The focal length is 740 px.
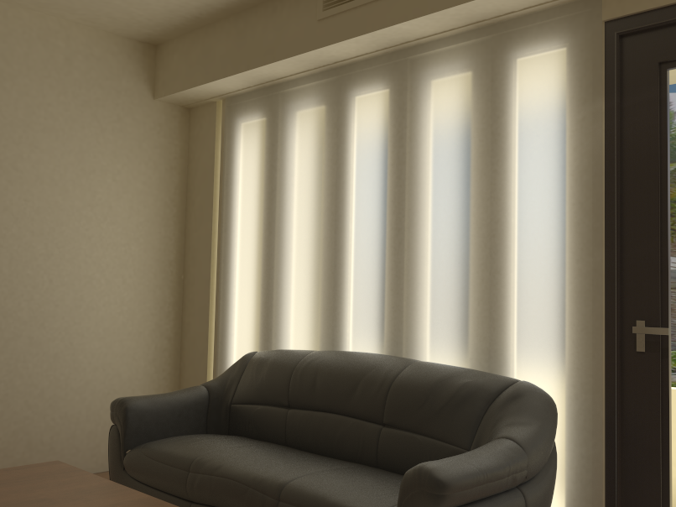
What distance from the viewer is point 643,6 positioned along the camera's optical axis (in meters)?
3.11

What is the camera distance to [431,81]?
3935 millimetres

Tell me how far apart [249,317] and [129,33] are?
7.06 feet

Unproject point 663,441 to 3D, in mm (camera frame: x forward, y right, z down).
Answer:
(3020, 1339, 773)

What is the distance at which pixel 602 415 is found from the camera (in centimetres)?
317

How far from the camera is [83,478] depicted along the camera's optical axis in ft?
9.87

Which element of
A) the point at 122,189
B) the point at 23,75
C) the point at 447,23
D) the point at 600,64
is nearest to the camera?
the point at 600,64

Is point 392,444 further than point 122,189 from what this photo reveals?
No

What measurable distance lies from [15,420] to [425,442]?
2795mm

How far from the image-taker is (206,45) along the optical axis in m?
4.98

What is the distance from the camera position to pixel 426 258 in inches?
153

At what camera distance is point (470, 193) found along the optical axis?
3.72m

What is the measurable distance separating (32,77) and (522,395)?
365 cm

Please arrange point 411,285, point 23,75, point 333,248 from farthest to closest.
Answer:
point 23,75 → point 333,248 → point 411,285

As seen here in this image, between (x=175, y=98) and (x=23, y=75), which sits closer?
(x=23, y=75)

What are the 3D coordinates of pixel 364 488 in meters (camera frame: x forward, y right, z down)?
(2.97, 0.11, 0.93)

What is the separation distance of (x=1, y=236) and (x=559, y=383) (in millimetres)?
3433

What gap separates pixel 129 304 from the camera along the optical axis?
527 centimetres

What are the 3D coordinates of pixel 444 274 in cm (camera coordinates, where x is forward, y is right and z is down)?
(380, 55, 11)

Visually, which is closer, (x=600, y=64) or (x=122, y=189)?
(x=600, y=64)

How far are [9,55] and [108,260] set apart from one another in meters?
1.44

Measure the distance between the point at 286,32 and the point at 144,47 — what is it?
1.49 meters

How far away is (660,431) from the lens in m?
3.01
